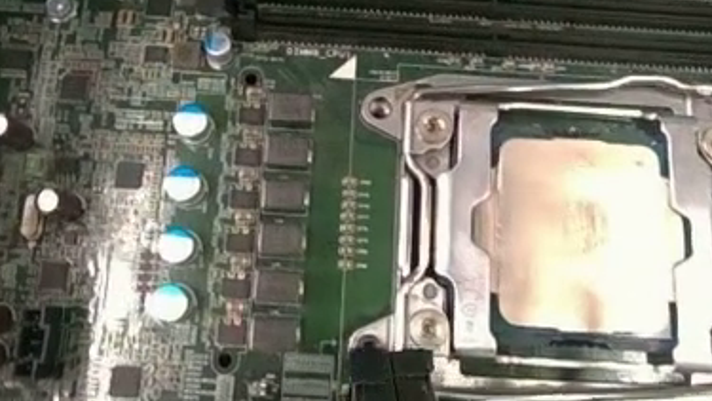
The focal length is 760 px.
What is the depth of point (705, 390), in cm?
16.6
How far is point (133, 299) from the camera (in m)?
0.170
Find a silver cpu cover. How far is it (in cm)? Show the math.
Position in the image: (574, 238)
Endpoints: (573, 399), (585, 84)
Size in pixels = sqrt((585 - 573)^2 + (399 - 84)^2) = 315 px
True size ≈ 7.4 cm
Distance from the camera = focal length * true size / size in pixels = 760 * 7.4 / 315 = 17.9 cm
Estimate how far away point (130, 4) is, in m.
0.191
